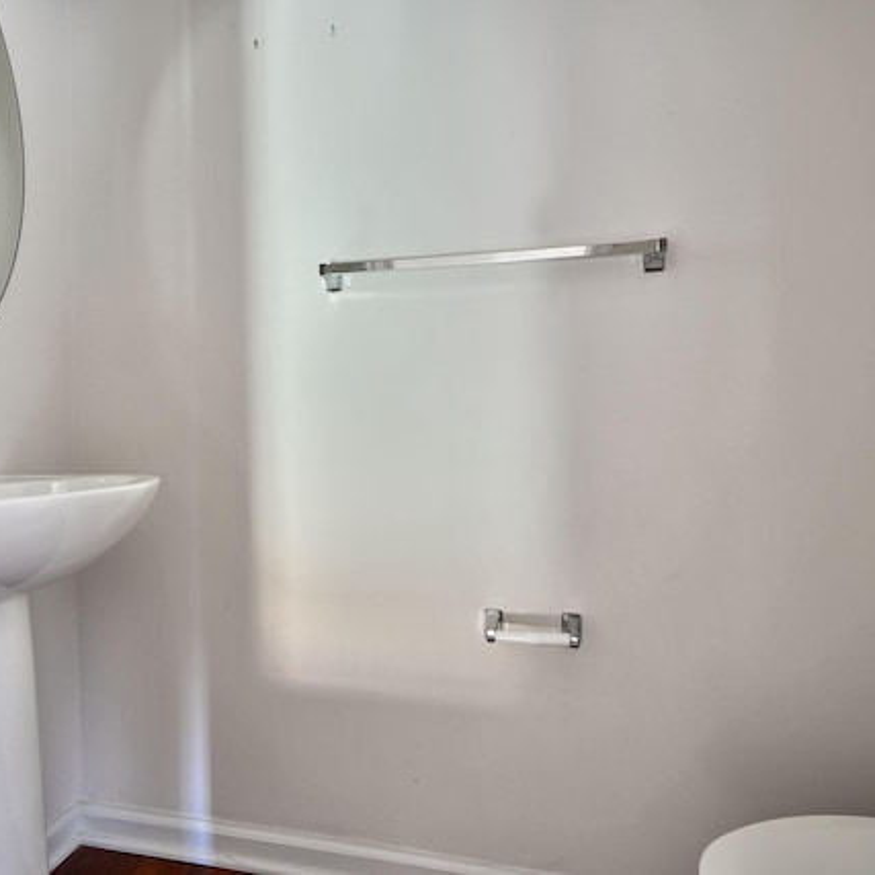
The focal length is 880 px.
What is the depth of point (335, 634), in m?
1.439
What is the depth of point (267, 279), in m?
1.465
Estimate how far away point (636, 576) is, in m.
1.305
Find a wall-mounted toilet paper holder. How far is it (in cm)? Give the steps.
Position in the image: (531, 630)
Edge pixels: (484, 626), (582, 634)
Size in the image = sqrt((582 - 484)**2 + (634 - 626)**2) = 98 px
Physical size ~ 14.6 cm
Depth = focal length * physical size / size in the image = 880 * 14.6 / 98 = 131.1 cm
